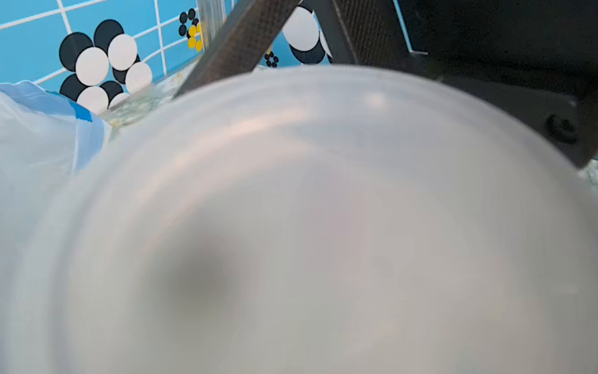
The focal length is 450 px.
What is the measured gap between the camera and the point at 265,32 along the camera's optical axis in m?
0.103

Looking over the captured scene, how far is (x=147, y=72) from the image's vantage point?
78.6 cm

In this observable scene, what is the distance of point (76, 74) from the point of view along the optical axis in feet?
2.219

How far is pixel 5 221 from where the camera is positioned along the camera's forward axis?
0.735 ft

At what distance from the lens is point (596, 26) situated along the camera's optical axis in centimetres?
8.4

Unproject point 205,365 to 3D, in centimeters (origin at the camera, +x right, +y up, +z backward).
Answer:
(-0.8, -1.4, -4.2)

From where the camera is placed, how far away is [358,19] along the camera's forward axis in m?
0.117

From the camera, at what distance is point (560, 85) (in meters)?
0.095

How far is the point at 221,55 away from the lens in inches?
3.87

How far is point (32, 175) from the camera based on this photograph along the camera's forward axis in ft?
0.783
